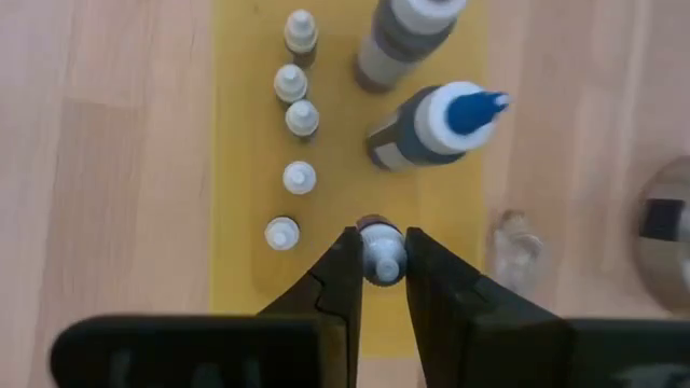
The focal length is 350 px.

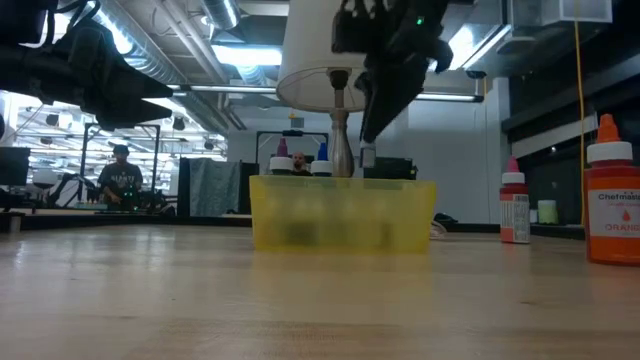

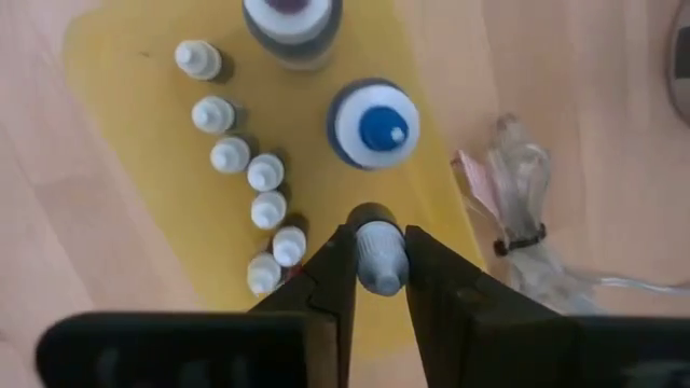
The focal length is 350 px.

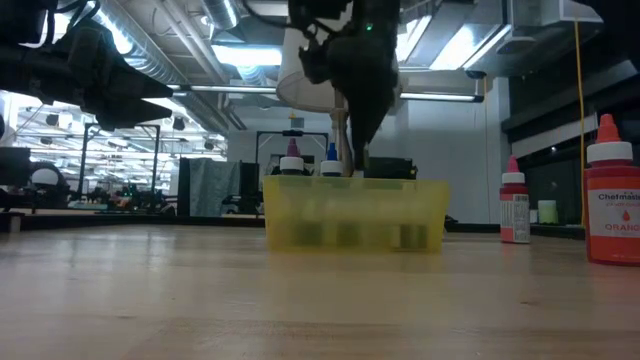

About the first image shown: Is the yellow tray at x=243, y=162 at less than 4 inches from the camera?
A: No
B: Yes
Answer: A
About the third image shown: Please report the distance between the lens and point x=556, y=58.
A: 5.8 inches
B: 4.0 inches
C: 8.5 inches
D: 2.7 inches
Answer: C
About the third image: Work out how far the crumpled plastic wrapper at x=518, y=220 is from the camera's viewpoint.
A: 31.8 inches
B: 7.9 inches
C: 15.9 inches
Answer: B
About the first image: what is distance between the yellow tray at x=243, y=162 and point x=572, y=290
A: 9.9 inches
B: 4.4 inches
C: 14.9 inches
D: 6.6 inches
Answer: A
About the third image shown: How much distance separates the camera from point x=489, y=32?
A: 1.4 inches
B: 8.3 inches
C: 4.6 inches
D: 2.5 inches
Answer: B
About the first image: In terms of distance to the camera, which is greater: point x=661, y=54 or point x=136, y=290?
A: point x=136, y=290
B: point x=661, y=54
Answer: B
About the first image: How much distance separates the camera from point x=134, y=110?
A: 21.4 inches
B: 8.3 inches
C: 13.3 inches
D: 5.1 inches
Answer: B
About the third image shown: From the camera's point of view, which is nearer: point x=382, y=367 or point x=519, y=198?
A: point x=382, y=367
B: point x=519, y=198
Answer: B
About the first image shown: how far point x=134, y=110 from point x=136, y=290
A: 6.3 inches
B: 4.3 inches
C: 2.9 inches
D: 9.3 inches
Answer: B
